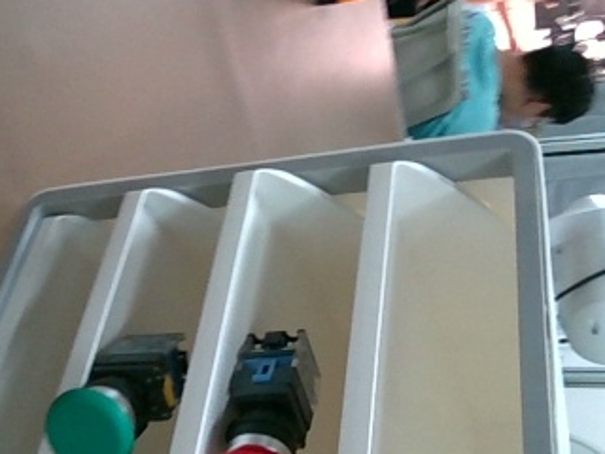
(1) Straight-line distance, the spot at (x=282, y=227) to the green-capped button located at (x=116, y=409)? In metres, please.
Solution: Somewhere around 0.124 m.
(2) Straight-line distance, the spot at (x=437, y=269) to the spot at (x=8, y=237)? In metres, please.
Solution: Somewhere around 0.240 m.
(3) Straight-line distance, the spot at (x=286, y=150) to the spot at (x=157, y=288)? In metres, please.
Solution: Somewhere around 0.504 m.
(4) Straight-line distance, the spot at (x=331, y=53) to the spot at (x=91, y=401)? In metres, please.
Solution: Somewhere around 0.864 m.
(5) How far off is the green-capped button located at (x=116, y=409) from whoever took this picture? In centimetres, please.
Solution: 29.1 cm from the camera.
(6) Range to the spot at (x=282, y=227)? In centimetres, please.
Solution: Roughly 36.9 cm from the viewpoint.
